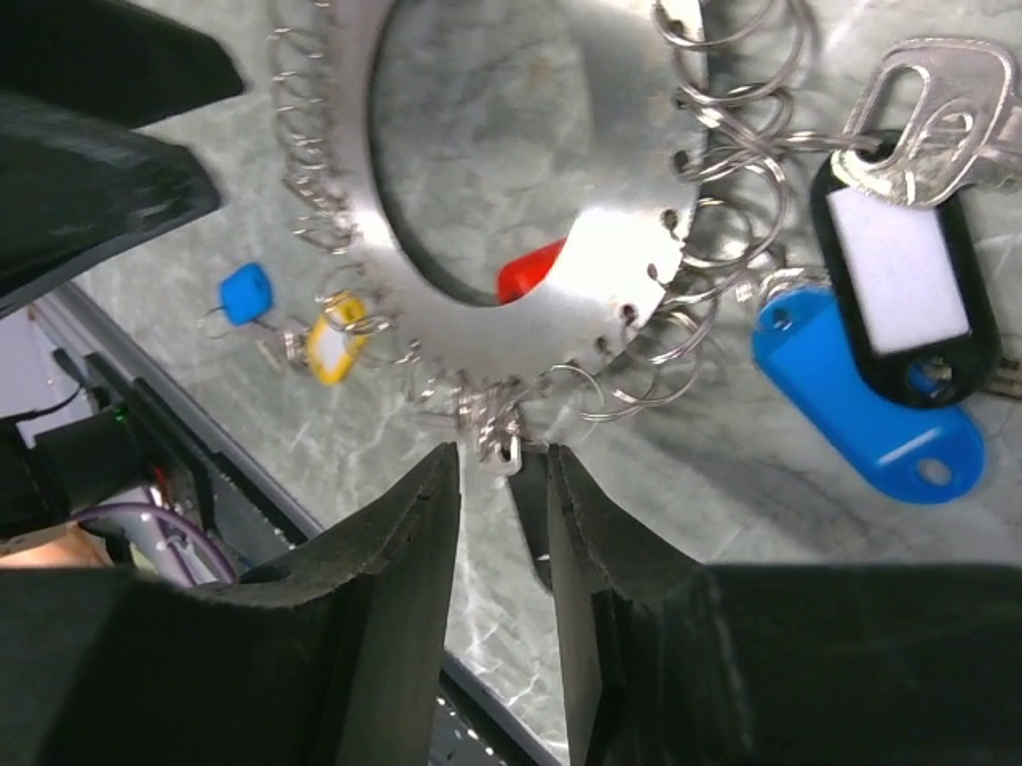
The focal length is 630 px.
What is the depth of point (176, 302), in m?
0.36
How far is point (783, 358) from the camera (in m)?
0.12
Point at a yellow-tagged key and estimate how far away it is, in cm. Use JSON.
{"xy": [331, 350], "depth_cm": 24.8}
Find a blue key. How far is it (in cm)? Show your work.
Pixel: (920, 455)
Endpoints: (763, 311), (966, 491)
Apparent size = √((966 - 763)² + (491 - 311)²) = 271 px
Real size ≈ 4.8 cm
Depth = focal length · real size / apparent size = 630 · 4.8 / 271 = 11.2 cm
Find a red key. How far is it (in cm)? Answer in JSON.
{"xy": [527, 270], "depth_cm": 16.4}
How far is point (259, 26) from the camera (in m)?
0.22
